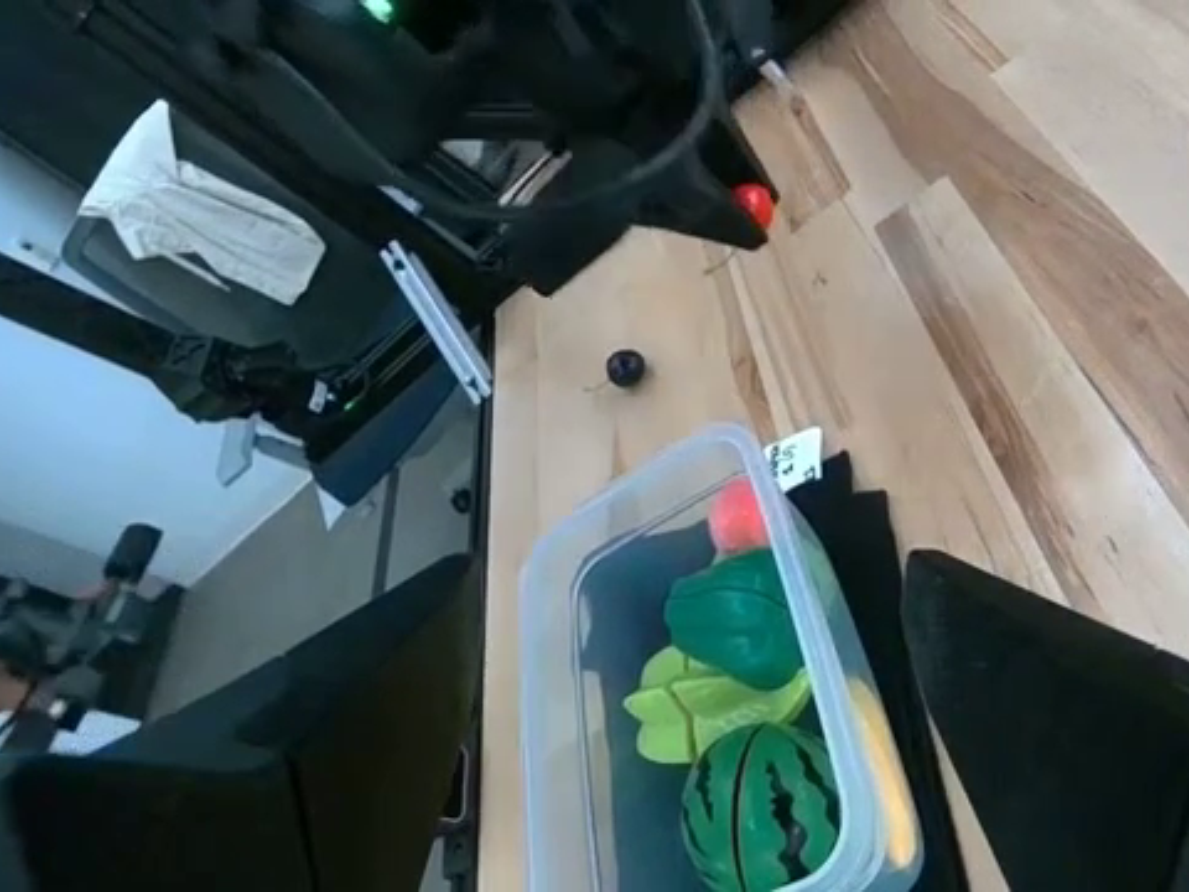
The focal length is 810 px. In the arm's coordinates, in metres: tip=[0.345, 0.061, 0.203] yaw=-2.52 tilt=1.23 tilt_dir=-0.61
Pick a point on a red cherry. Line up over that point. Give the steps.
Red cherry: at (751, 196)
Going straight down, the gripper lands at: (1172, 883)
Gap right in the image ≈ -0.032 m
Gap up in the image ≈ 0.251 m
Image right, in the arm's axes = (cos(yaw), sin(yaw)) = (cos(-2.52), sin(-2.52)) = (-0.813, -0.582)
Image up, in the arm's axes = (-sin(yaw), cos(yaw)) = (0.582, -0.813)
Move = gap right × image right + gap up × image up = -0.032 × (-0.813, -0.582) + 0.251 × (0.582, -0.813) = (0.172, -0.185) m
New position = tip + move = (0.345, 0.061) + (0.172, -0.185) = (0.517, -0.124) m
Distance to move = √(0.172² + (-0.185)²) = 0.253 m
Lined up already (within 0.02 m)? 0.253 ≥ 0.02, so no
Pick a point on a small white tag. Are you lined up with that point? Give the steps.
Small white tag: at (796, 449)
Going straight down, the gripper lands at: (1172, 883)
Gap right in the image ≈ -0.082 m
Gap up in the image ≈ 0.200 m
Image right, in the arm's axes = (cos(yaw), sin(yaw)) = (cos(-2.52), sin(-2.52)) = (-0.813, -0.582)
Image up, in the arm's axes = (-sin(yaw), cos(yaw)) = (0.582, -0.813)
Move = gap right × image right + gap up × image up = -0.082 × (-0.813, -0.582) + 0.200 × (0.582, -0.813) = (0.183, -0.115) m
New position = tip + move = (0.345, 0.061) + (0.183, -0.115) = (0.528, -0.054) m
Distance to move = √(0.183² + (-0.115)²) = 0.216 m
Lined up (within 0.02 m)? 0.216 ≥ 0.02, so no
